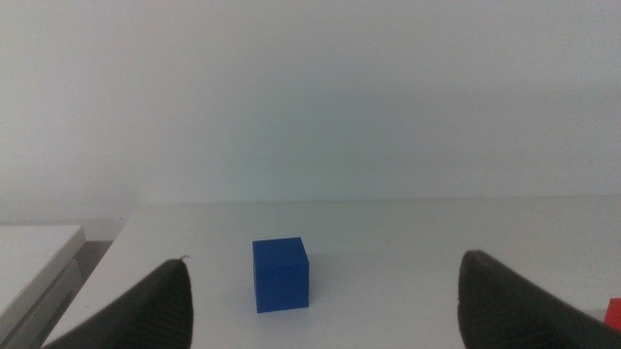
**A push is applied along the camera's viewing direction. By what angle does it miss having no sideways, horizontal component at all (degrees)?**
About 68 deg

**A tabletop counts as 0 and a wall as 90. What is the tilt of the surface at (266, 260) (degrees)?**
About 2 deg

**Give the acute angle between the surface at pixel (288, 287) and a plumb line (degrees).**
About 4 deg

